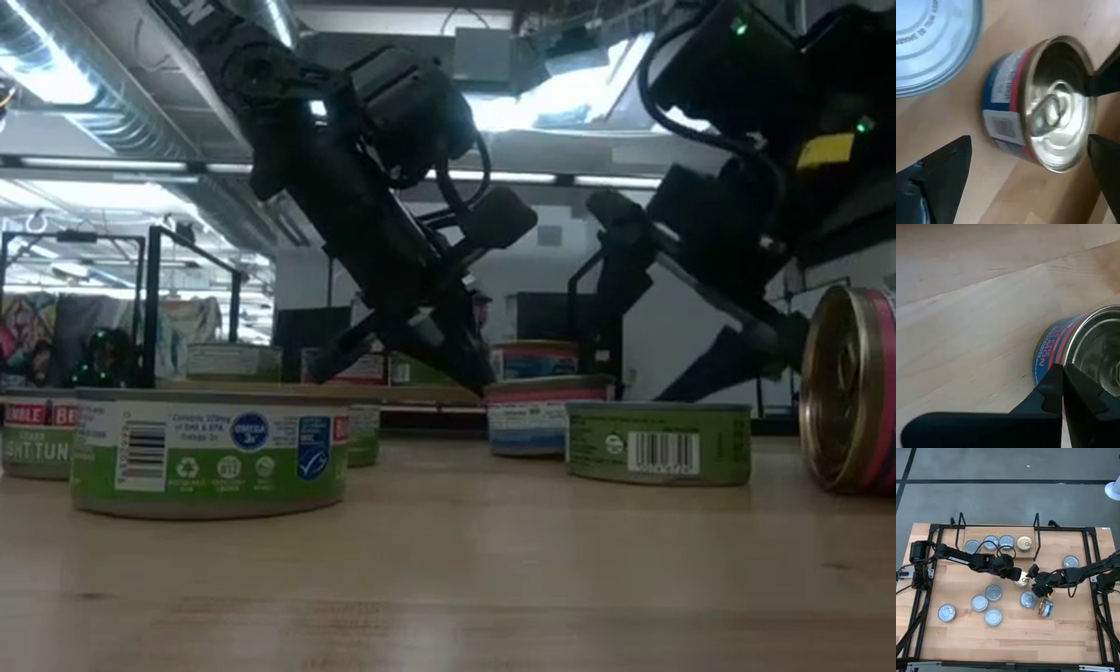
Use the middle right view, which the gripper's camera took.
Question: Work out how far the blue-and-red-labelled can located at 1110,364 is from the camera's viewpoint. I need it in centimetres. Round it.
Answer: About 12 centimetres.

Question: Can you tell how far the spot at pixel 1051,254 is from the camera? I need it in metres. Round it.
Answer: Estimated at 0.14 metres.

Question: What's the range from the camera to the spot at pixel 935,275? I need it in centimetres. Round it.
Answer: It's 11 centimetres away.

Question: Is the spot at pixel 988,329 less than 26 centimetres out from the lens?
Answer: yes

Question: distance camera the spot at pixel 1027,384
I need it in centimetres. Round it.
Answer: Around 13 centimetres.

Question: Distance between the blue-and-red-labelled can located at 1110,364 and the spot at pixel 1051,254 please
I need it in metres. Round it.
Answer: approx 0.08 metres

